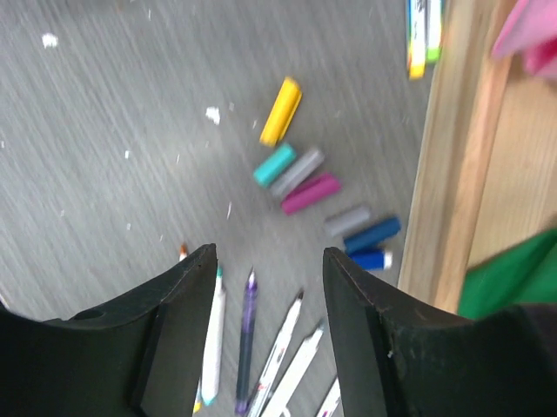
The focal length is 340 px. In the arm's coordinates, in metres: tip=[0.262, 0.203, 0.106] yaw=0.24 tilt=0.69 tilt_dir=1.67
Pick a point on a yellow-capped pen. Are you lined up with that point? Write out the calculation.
Yellow-capped pen: pixel (289, 97)
Going straight down, the gripper lands at: (256, 213)
Offset right in the picture ~ 0.021 m
Offset up in the picture ~ 0.076 m
Picture right, in the arm's axes = (cos(yaw), sin(yaw)) = (cos(0.24), sin(0.24)) = (0.971, 0.238)
Picture up, in the arm's axes = (-sin(yaw), cos(yaw)) = (-0.238, 0.971)
Move = offset right * picture right + offset up * picture up = 0.021 * (0.971, 0.238) + 0.076 * (-0.238, 0.971) = (0.002, 0.079) m
Goal = tip + move = (0.262, 0.203) + (0.002, 0.079) = (0.264, 0.282) m
Distance to move = sqrt(0.002**2 + 0.079**2) = 0.079 m
Lined up (within 0.02 m)? 0.079 >= 0.02, so no
